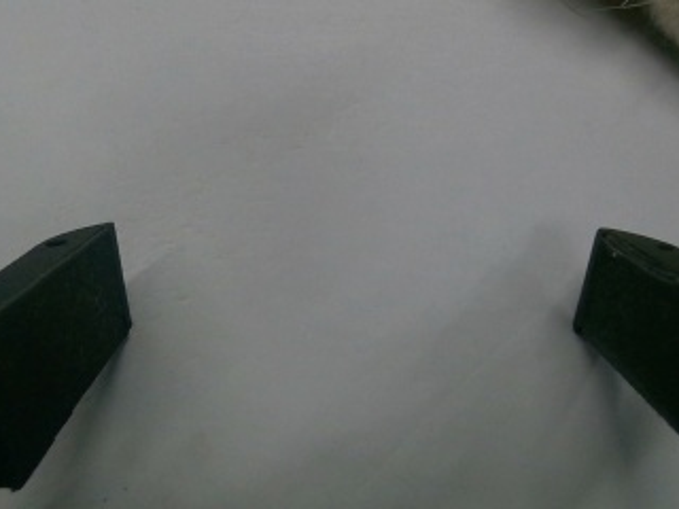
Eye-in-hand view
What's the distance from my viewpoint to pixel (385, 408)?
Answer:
It's roughly 91mm from the lens.
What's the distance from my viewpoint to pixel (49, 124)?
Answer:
It's roughly 114mm from the lens.
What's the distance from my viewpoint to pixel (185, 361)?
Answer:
It's roughly 93mm from the lens.
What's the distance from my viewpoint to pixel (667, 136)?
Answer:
It's roughly 123mm from the lens.
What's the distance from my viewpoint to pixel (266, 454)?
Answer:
It's roughly 87mm from the lens.
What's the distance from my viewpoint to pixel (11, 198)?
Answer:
It's roughly 105mm from the lens.
